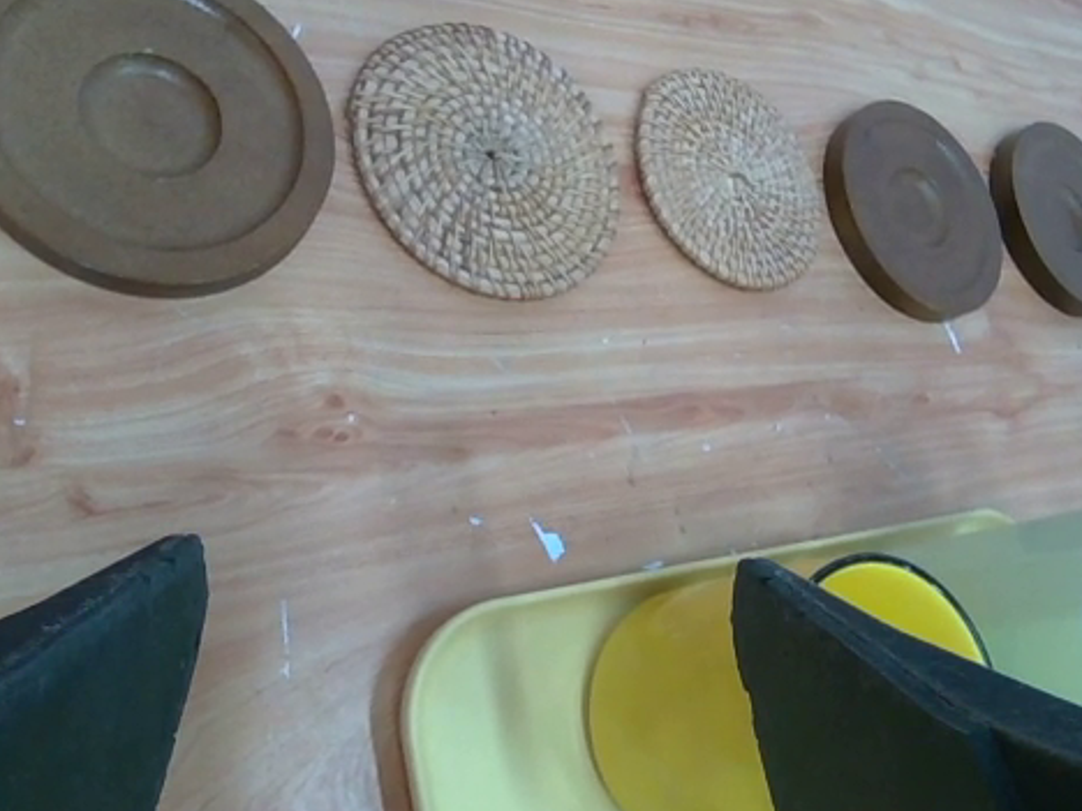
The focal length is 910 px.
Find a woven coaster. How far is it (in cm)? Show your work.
Pixel: (484, 158)
Opposite edges: (418, 28), (552, 294)
Apparent span = √((552 − 418)² + (294 − 28)²) = 298 px
Actual span ≈ 10.7 cm
Depth = focal length × actual span / apparent span = 910 × 10.7 / 298 = 32.7 cm
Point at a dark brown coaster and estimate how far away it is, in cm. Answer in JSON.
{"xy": [139, 123], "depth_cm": 26.3}
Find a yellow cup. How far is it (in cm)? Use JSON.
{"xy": [673, 742], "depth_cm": 24.6}
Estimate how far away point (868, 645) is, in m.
0.10
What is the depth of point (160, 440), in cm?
25.1
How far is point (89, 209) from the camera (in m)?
0.25
